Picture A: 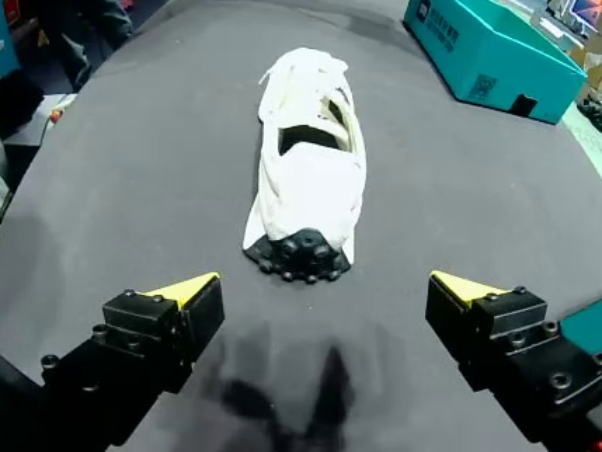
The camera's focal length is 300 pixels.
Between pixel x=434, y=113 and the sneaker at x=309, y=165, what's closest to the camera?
the sneaker at x=309, y=165
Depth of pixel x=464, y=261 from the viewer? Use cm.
~26.6 cm
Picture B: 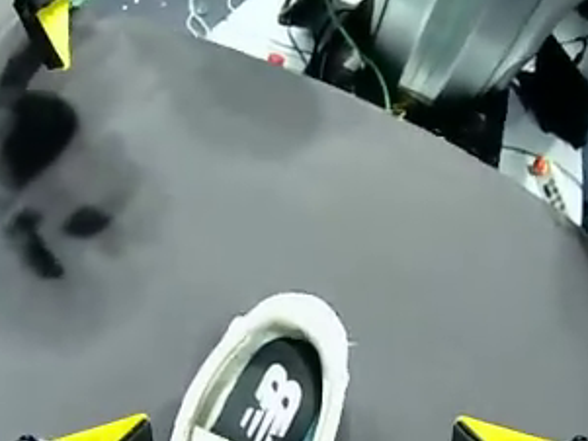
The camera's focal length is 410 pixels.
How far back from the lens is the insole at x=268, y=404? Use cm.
~20.2 cm
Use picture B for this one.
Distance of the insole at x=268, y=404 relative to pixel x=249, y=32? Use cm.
~74.6 cm
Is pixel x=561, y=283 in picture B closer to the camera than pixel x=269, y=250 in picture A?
no
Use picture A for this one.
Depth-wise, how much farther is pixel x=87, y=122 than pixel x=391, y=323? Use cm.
~7.3 cm
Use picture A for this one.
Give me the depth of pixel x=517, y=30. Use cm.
~48.2 cm
